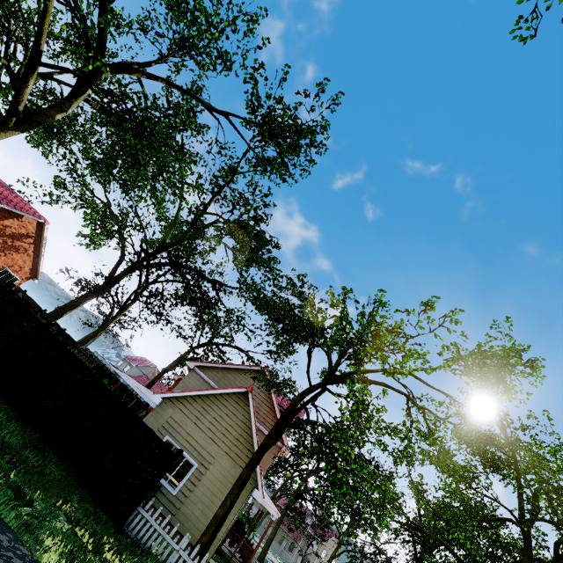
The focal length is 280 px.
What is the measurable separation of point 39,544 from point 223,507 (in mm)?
6244

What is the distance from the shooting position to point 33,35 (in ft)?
78.8

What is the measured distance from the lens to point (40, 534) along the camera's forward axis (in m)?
5.70

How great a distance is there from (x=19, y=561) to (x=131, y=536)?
183 inches

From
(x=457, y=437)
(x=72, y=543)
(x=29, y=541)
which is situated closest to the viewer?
(x=29, y=541)

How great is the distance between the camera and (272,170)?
36.7 ft

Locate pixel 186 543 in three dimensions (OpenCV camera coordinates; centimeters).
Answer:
(-298, 816, 878)

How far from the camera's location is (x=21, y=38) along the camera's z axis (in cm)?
2544

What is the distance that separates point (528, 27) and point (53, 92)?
5557cm

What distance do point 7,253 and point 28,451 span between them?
21.1 meters

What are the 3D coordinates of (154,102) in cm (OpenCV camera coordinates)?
(-333, -470, 738)

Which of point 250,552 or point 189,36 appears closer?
point 189,36

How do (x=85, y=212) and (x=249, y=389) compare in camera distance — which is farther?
(x=85, y=212)

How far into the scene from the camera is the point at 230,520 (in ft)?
40.3

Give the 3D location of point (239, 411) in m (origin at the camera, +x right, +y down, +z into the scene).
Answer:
(-2.17, 6.74, 14.62)

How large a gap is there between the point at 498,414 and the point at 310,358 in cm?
744

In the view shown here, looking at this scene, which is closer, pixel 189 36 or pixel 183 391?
pixel 189 36

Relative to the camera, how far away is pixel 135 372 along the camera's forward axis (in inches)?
2618

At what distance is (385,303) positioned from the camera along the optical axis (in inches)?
591

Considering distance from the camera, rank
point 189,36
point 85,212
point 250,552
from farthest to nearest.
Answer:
point 85,212 > point 250,552 > point 189,36

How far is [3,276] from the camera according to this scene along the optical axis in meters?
22.8

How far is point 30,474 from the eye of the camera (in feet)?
23.7

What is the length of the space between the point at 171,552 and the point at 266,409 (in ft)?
33.3
